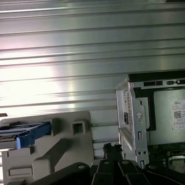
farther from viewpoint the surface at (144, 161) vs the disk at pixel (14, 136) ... the disk at pixel (14, 136)
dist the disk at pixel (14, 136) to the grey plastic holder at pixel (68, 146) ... 16 cm
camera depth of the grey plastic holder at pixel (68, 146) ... 36 cm
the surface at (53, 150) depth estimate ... 28 cm
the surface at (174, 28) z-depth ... 37 cm
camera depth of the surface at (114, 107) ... 37 cm
